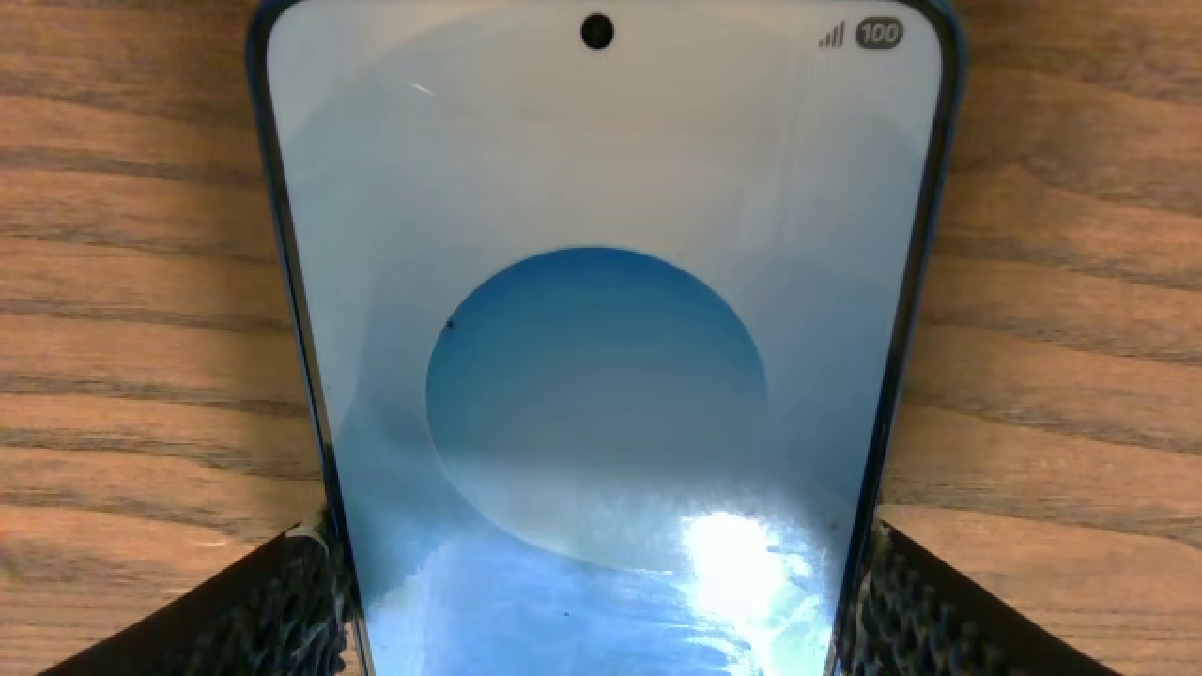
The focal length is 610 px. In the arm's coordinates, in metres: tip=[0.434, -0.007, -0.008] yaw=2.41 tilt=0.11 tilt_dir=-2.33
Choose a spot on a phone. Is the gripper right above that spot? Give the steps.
Phone: pixel (607, 186)
Going straight down, the gripper lands at: (600, 554)
Offset right in the picture ≈ 0.002 m
Offset up in the picture ≈ 0.057 m
Picture right, in the arm's axes = (cos(yaw), sin(yaw)) = (cos(2.41), sin(2.41)) = (-0.744, 0.668)
Picture up, in the arm's axes = (-sin(yaw), cos(yaw)) = (-0.668, -0.744)
Move = offset right * picture right + offset up * picture up = 0.002 * (-0.744, 0.668) + 0.057 * (-0.668, -0.744) = (-0.040, -0.041) m
Target = tip + move = (0.434, -0.007) + (-0.040, -0.041) = (0.394, -0.048) m
Length of the move = sqrt((-0.040)^2 + (-0.041)^2) = 0.057 m
Lined up (within 0.02 m)? 0.057 >= 0.02, so no
